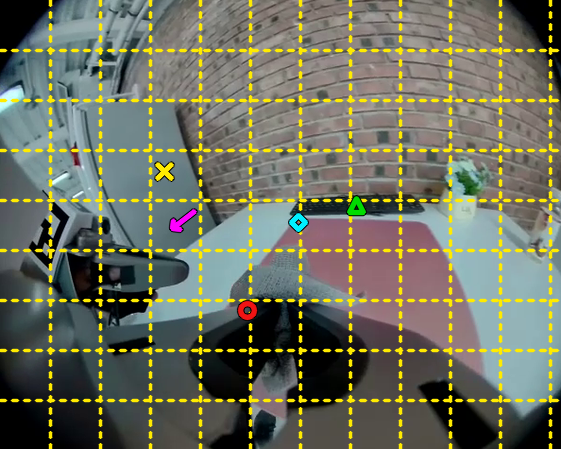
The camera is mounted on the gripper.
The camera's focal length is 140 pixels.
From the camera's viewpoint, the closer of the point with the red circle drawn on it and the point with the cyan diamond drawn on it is the point with the red circle drawn on it.
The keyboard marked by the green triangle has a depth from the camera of 0.424 m.
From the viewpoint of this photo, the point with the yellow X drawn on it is 0.602 m away.
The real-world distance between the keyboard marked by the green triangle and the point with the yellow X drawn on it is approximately 0.890 m.
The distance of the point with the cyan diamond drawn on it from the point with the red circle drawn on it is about 0.384 m.
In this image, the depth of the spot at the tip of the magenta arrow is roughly 0.657 m.
